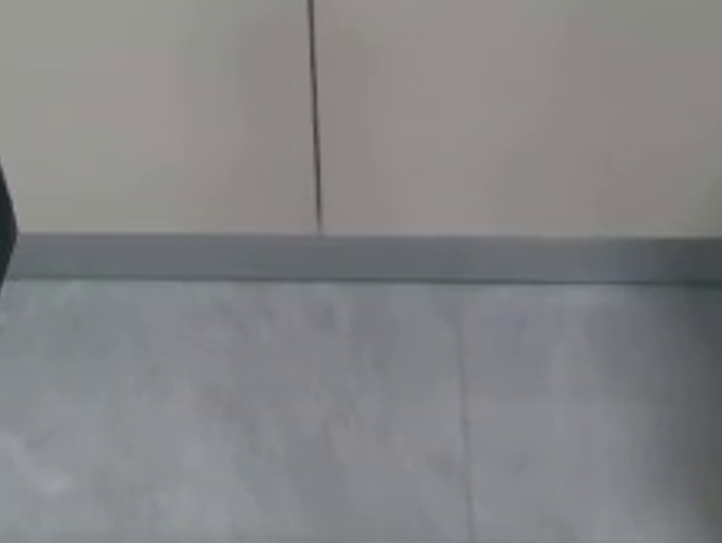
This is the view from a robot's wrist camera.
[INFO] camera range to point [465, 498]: 0.852 metres.
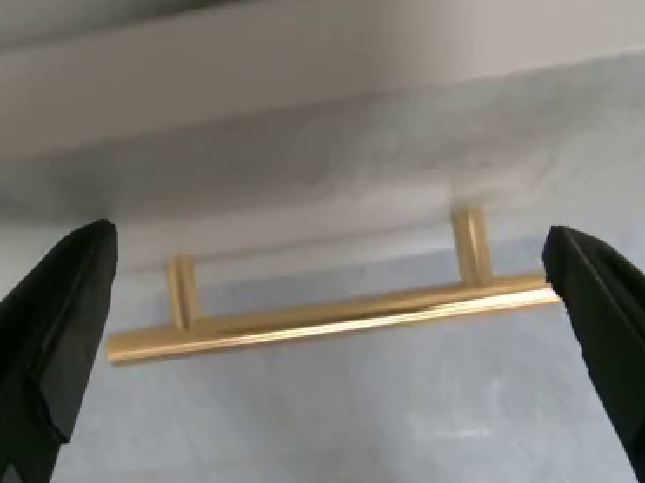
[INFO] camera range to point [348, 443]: 0.624 metres.
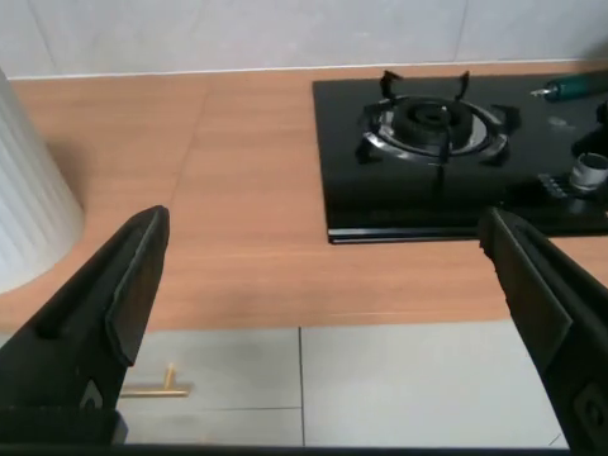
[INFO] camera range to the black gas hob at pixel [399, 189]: 0.503 metres.
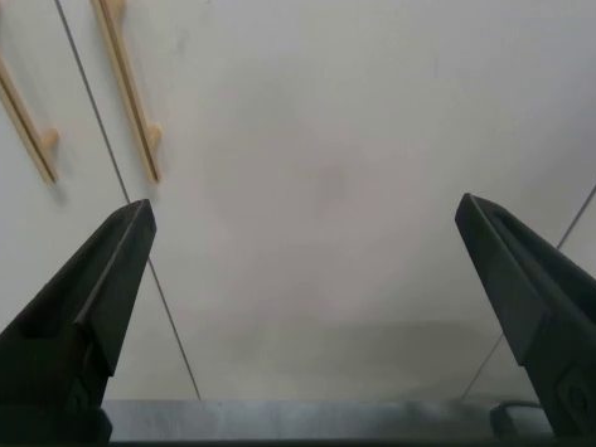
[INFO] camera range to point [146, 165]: 0.283 metres.
